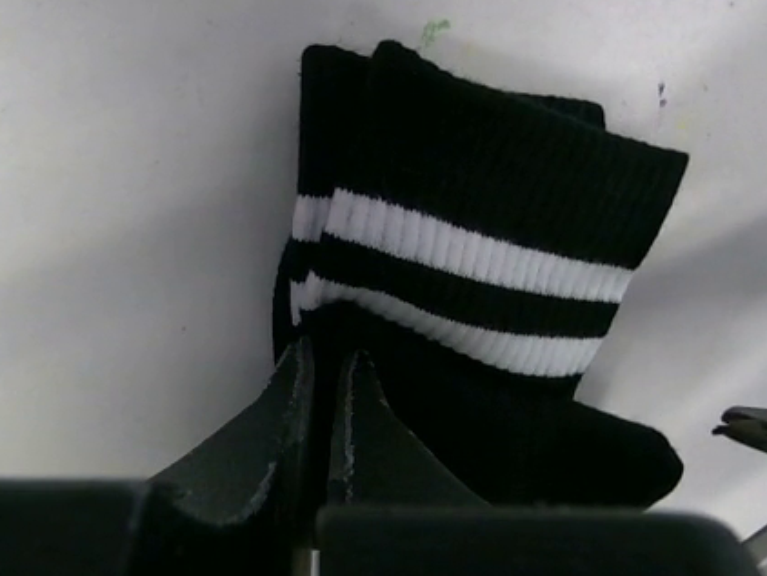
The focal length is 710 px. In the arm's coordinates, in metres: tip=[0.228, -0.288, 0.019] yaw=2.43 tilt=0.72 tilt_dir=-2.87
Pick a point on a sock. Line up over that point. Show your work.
Sock: pixel (493, 224)
Where the gripper would land: (312, 343)
Gap right in the picture ≈ 0.031 m
Gap up in the picture ≈ 0.029 m
Picture right, in the arm's axes = (cos(yaw), sin(yaw)) = (cos(2.43), sin(2.43)) = (-0.757, 0.653)
Picture up, in the arm's axes = (-sin(yaw), cos(yaw)) = (-0.653, -0.757)
Move = gap right * picture right + gap up * picture up = 0.031 * (-0.757, 0.653) + 0.029 * (-0.653, -0.757) = (-0.042, -0.002) m
Target = tip + move = (0.228, -0.288) + (-0.042, -0.002) = (0.186, -0.290) m
Distance to move = sqrt((-0.042)^2 + (-0.002)^2) = 0.042 m
Already lined up (within 0.02 m)? 0.042 >= 0.02, so no
